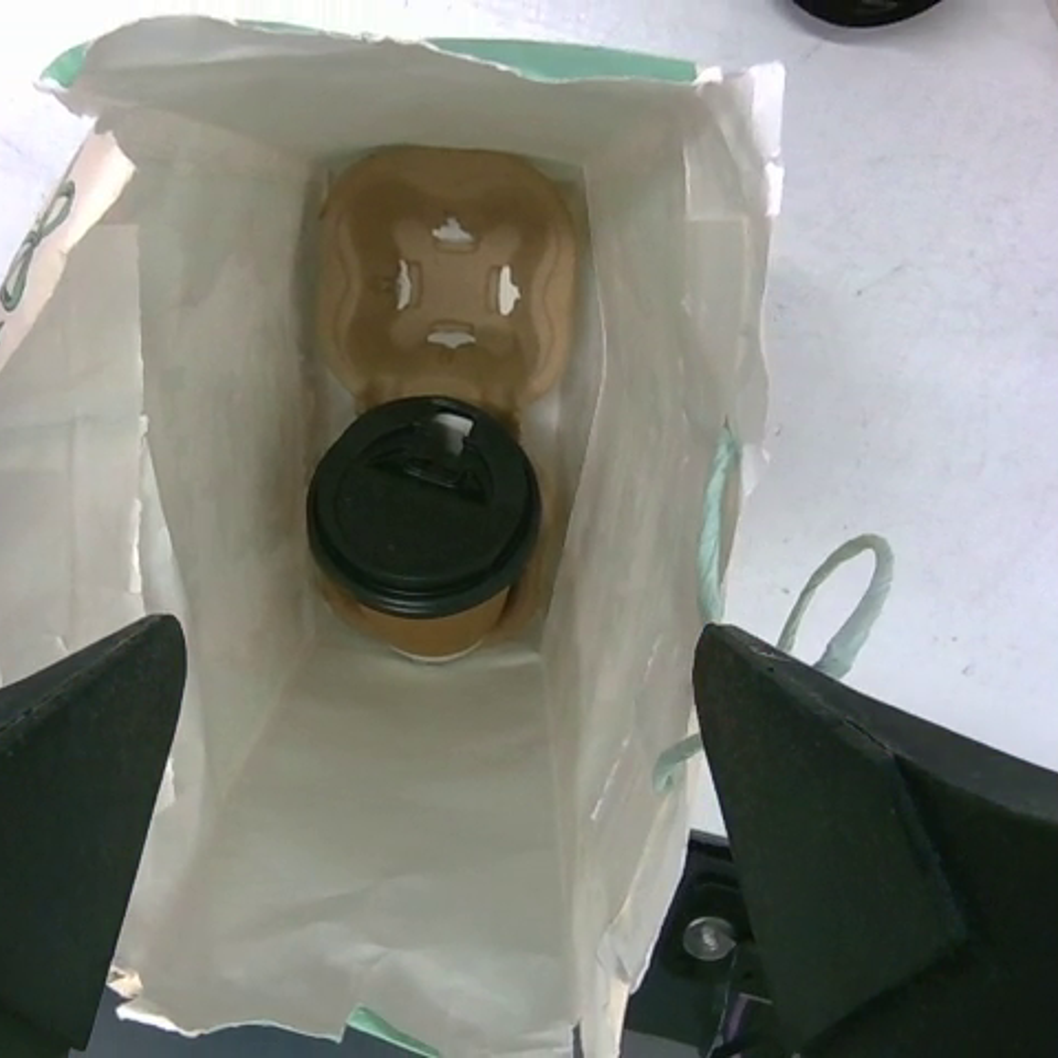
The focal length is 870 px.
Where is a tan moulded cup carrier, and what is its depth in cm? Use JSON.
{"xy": [448, 258], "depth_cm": 39.0}
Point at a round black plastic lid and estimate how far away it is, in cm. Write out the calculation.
Pixel: (424, 497)
Edges: (309, 506), (538, 506)
Size in the image = 538 − 309 = 229 px
True size ≈ 8.5 cm
Depth = focal length × true size ÷ size in the image = 870 × 8.5 ÷ 229 = 32.3 cm
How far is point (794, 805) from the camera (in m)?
0.105
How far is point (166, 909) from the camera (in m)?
0.237
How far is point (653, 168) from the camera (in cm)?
19.4
